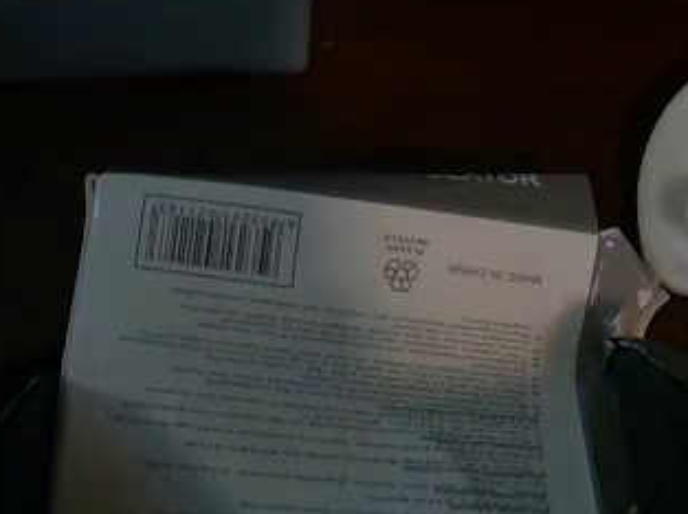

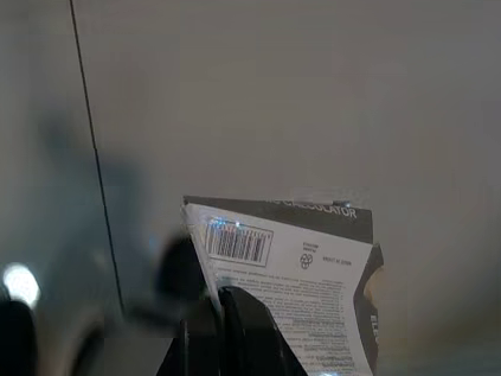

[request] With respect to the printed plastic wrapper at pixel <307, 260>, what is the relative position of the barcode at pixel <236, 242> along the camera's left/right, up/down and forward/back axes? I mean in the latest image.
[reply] left 23 mm, up 5 mm, back 11 mm
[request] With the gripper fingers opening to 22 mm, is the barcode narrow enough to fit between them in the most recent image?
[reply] yes
